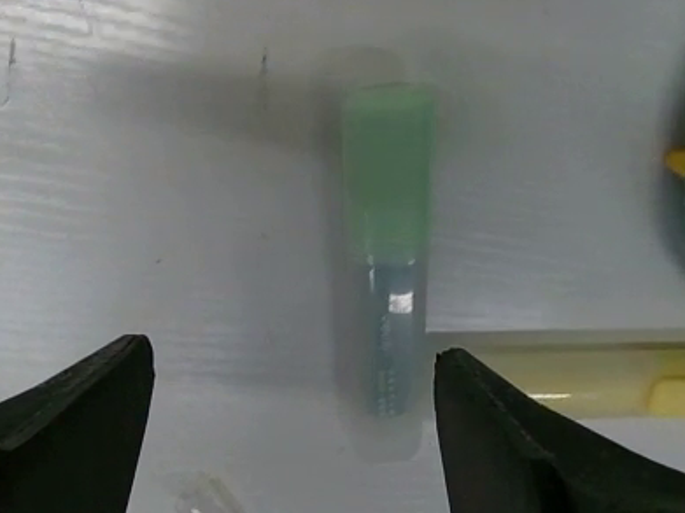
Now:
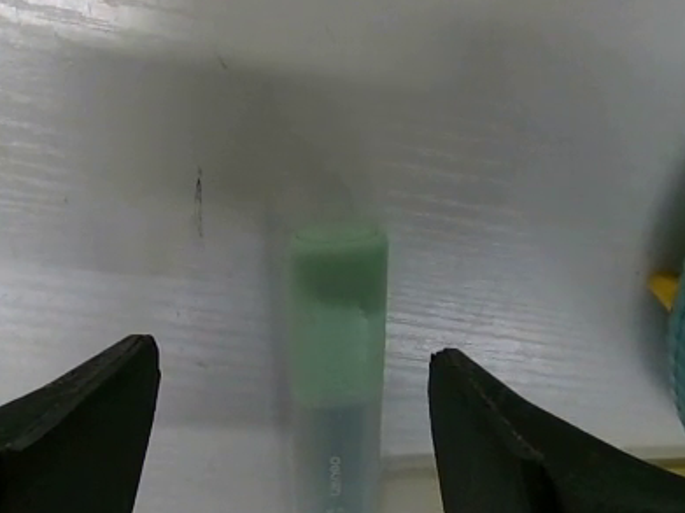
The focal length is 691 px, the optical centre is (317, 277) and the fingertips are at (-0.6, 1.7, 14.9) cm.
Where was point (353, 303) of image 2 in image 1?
[401, 160]
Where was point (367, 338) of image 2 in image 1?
[414, 194]
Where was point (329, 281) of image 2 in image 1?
[380, 139]
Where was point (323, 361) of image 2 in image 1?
[374, 218]
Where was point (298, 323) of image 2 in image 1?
[352, 180]
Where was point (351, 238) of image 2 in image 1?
[400, 98]
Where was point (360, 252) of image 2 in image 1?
[408, 109]
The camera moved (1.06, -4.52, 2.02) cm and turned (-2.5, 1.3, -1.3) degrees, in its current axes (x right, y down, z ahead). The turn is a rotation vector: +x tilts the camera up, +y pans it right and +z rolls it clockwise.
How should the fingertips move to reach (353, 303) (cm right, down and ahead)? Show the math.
Match in image 1: (401, 160)
Lens distortion: small
Without the rotation = (401, 160) rotated by (2.5, -1.3, 1.3) degrees = (389, 131)
Shift in y = 131 − 303 = -172 px
Pixels from centre = 131 − 277 = -146 px
Depth = (focal length × move down − pixels from centre × move ahead) ÷ shift = (691 × (-4.52) − (-146) × 2.02) ÷ (-172) = (-3123.32 − (-294.92)) ÷ (-172) = -2828.4 ÷ (-172) = 16.4 cm
Right of the camera = (x − centre x) × depth ÷ focal length = (353 − 317) × 16.4 ÷ 691 = 0.9 cm
Down from the camera = (y − centre y) × depth ÷ focal length = (303 − 277) × 16.4 ÷ 691 = 0.6 cm
Offset = (right, down, depth) − fingertips = (0.9, 0.6, 16.4) − (-0.6, 1.7, 14.9) = (1.5, -1.1, 1.5) cm
Would closing now pinch that exact spot? no
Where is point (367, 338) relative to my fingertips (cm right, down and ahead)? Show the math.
Match in image 1: (414, 194)
Lens distortion: small
Without the rotation = (414, 194) rotated by (2.5, -1.3, 1.3) degrees = (401, 166)
Shift in y = 166 − 338 = -172 px
Pixels from centre = 166 − 277 = -111 px
Depth = (focal length × move down − pixels from centre × move ahead) ÷ shift = (691 × (-4.52) − (-111) × 2.02) ÷ (-172) = (-3123.32 − (-224.22)) ÷ (-172) = -2899.1 ÷ (-172) = 16.9 cm
Right of the camera = (x − centre x) × depth ÷ focal length = (367 − 317) × 16.9 ÷ 691 = 1.2 cm
Down from the camera = (y − centre y) × depth ÷ focal length = (338 − 277) × 16.9 ÷ 691 = 1.5 cm
Offset = (right, down, depth) − fingertips = (1.2, 1.5, 16.9) − (-0.6, 1.7, 14.9) = (1.8, -0.2, 2.0) cm
Would closing now pinch that exact spot? maybe
